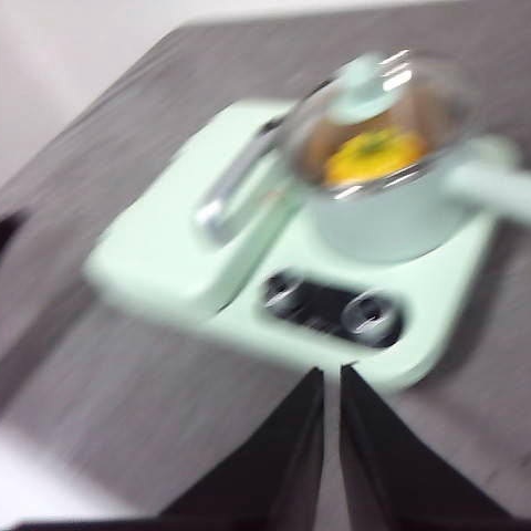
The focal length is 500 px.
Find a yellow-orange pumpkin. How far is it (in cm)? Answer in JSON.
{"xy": [374, 154], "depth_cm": 42.3}
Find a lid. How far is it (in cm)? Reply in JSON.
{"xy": [372, 106], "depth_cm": 37.5}
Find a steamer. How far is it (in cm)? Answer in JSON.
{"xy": [394, 210], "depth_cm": 36.6}
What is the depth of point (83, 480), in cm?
43.3
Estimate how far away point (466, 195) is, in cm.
36.7
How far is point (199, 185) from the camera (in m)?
0.508
